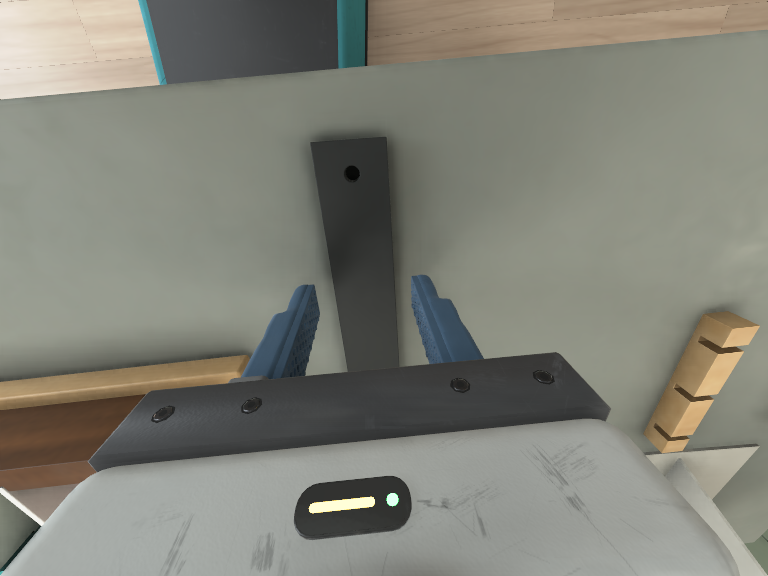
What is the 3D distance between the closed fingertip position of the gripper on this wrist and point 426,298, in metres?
0.042

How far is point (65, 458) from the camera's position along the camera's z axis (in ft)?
0.497

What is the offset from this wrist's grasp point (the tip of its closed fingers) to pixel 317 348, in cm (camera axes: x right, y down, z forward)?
(-3.8, 4.0, 4.5)

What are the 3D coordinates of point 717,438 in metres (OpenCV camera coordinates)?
(0.342, 0.154, 0.292)

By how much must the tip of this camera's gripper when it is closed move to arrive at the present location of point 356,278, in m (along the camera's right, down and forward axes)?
(-0.006, -0.010, 0.011)

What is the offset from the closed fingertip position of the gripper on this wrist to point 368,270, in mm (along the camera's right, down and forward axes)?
(2, -15, 9)

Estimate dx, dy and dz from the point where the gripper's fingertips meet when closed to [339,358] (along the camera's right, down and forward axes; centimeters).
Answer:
(-2.2, 4.9, 5.1)

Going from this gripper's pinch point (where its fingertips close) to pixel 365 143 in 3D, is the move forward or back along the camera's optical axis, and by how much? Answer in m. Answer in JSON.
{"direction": "back", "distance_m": 0.022}

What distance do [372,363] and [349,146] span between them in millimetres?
140

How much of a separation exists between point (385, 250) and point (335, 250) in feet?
0.096

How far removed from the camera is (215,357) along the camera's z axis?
0.206m

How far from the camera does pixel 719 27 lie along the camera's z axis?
805 mm

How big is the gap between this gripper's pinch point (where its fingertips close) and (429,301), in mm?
46

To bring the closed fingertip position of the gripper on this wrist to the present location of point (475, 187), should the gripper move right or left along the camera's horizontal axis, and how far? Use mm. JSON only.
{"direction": "right", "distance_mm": 64}

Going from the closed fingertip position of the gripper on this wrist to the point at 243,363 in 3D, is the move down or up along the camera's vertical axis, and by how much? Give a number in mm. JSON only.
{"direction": "down", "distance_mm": 48}

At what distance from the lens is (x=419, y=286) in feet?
0.481

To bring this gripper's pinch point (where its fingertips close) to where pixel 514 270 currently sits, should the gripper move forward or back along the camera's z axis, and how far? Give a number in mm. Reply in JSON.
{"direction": "forward", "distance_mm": 27}

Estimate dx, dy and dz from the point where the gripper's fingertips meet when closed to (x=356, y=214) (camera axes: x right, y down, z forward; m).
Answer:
(-0.004, -0.045, -0.007)

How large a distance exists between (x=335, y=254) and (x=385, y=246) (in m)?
0.030

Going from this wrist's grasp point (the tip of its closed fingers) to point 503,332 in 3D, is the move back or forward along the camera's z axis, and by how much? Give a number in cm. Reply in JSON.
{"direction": "forward", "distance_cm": 4.9}
